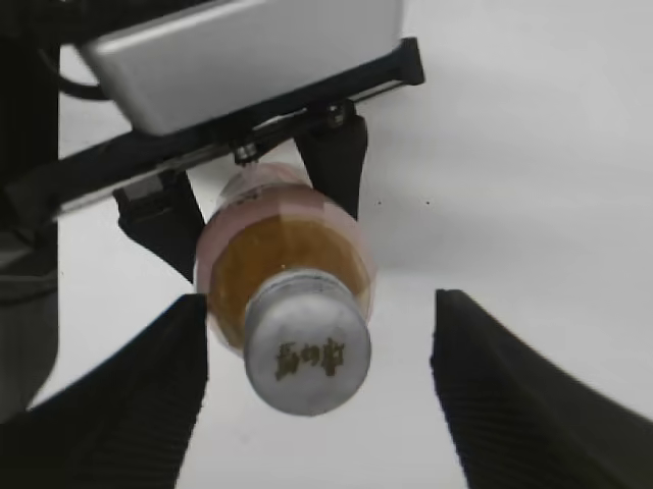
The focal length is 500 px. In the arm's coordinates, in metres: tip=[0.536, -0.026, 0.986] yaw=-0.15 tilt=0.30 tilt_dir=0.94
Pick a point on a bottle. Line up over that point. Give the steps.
Bottle: at (300, 245)
Going straight down, the gripper lands at: (324, 330)
Gap right in the picture ≈ -0.004 m
Gap up in the picture ≈ 0.018 m
Picture right, in the arm's axes = (cos(yaw), sin(yaw)) = (cos(-0.15), sin(-0.15)) = (0.989, -0.149)
Picture up, in the arm's axes = (-sin(yaw), cos(yaw)) = (0.149, 0.989)
Move = gap right × picture right + gap up × picture up = -0.004 × (0.989, -0.149) + 0.018 × (0.149, 0.989) = (-0.001, 0.018) m
Goal = tip + move = (0.536, -0.026) + (-0.001, 0.018) = (0.535, -0.008) m
Length of the move = √((-0.001)² + 0.018²) = 0.018 m
Lined up to begin with (within 0.02 m)? 0.018 < 0.02, so yes
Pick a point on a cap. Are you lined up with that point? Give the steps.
Cap: at (307, 343)
Going straight down, the gripper lands at: (324, 330)
Gap right in the picture ≈ -0.007 m
Gap up in the picture ≈ 0.006 m, after correcting for the viewing angle (in raw pixels, the point is below the landing spot)
Picture right, in the arm's axes = (cos(yaw), sin(yaw)) = (cos(-0.15), sin(-0.15)) = (0.989, -0.149)
Picture up, in the arm's axes = (-sin(yaw), cos(yaw)) = (0.149, 0.989)
Move = gap right × picture right + gap up × picture up = -0.007 × (0.989, -0.149) + 0.006 × (0.149, 0.989) = (-0.006, 0.007) m
Goal = tip + move = (0.536, -0.026) + (-0.006, 0.007) = (0.530, -0.019) m
Length of the move = √((-0.006)² + 0.007²) = 0.009 m
Lined up (within 0.02 m)? 0.009 < 0.02, so yes
